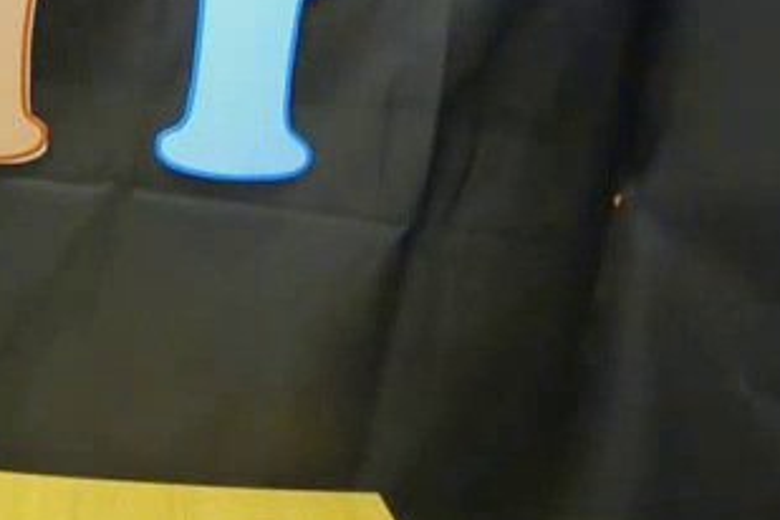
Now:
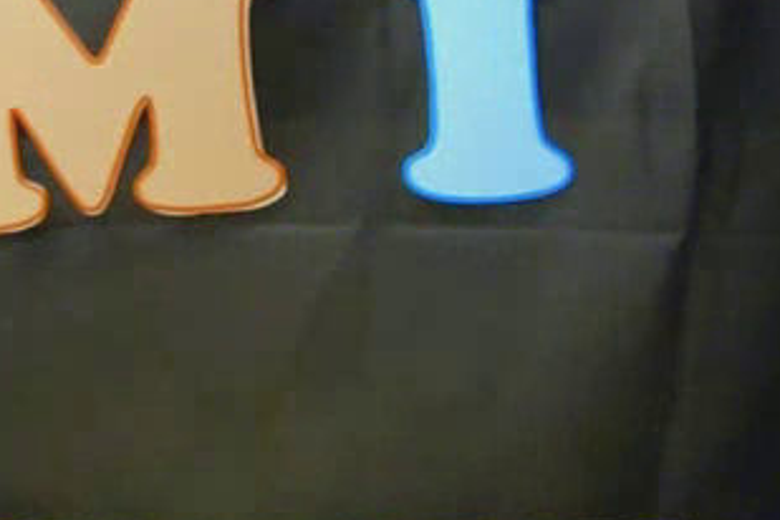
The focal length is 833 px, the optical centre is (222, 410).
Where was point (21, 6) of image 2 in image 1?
out of view
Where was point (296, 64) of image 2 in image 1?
[75, 35]
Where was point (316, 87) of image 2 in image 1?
[90, 58]
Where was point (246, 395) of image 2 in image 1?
out of view
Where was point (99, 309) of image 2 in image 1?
out of view
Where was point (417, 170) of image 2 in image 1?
[169, 143]
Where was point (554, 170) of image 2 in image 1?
[294, 156]
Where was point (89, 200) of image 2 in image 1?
out of view
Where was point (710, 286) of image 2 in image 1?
[426, 275]
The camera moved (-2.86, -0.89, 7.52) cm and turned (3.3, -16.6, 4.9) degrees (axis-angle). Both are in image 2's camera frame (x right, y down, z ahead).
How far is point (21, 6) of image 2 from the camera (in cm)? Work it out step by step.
Same point in image 1: out of view, so can't triangulate
Depth by eye: about 73.9 cm
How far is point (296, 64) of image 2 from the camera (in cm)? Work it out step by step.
Same point in image 1: (75, 35)
Lens distortion: too large to triangulate
Depth by eye: about 71.8 cm
